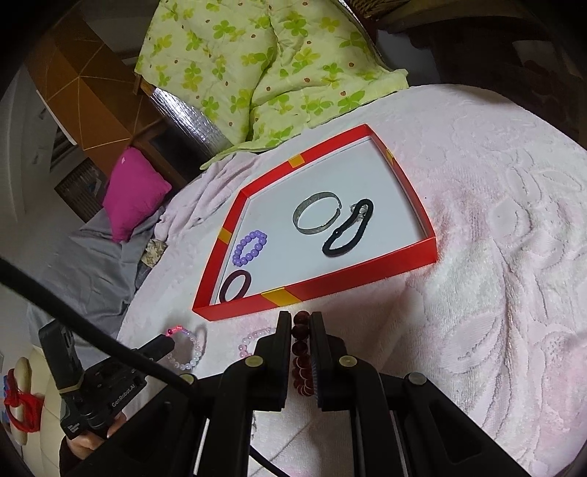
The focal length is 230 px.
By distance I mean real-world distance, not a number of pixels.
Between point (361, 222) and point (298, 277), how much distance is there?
0.083m

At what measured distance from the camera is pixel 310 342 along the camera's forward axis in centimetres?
11.2

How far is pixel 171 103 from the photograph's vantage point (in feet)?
2.607

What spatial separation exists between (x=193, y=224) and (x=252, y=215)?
14.99 inches

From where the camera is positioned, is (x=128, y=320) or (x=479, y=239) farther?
(x=128, y=320)

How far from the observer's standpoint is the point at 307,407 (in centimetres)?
14.1

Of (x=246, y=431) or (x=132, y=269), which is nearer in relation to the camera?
(x=246, y=431)

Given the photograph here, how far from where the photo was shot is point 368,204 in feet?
0.702

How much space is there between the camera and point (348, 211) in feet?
0.781

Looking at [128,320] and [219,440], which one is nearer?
[219,440]

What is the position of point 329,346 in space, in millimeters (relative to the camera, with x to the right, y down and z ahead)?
(14, 38, 93)

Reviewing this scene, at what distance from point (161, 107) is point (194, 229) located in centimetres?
81.1

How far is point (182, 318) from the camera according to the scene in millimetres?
326

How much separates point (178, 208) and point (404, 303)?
0.756m

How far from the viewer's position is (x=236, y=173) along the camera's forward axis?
60.7 cm

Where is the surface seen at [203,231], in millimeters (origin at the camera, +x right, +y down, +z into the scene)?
(-229, -66, 513)

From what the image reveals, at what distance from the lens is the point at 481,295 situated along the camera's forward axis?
116 millimetres

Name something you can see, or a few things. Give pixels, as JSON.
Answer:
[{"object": "dark red bead bracelet", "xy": [299, 341]}]
